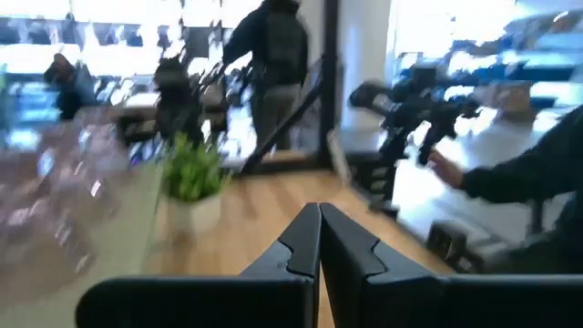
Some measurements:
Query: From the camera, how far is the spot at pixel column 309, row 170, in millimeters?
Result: 838 millimeters
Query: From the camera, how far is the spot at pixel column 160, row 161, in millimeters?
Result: 468 millimeters
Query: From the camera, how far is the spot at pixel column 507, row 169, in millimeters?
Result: 800 millimeters
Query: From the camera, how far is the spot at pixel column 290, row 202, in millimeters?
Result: 649 millimeters
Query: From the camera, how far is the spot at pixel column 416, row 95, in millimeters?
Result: 814 millimeters
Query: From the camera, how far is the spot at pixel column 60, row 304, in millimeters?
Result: 191 millimeters
